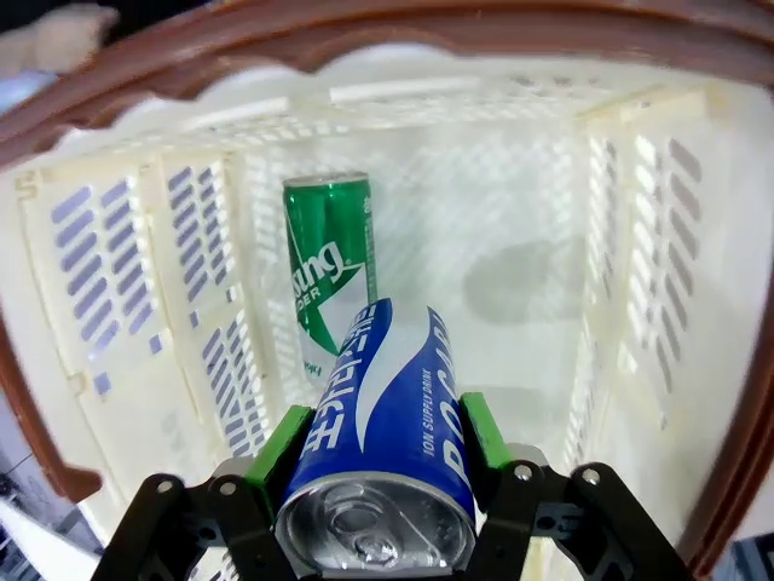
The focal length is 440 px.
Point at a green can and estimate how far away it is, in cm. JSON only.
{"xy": [329, 218], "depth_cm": 23.3}
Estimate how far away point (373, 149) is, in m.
0.26
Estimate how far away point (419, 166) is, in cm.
26.0
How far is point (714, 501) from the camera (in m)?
0.08
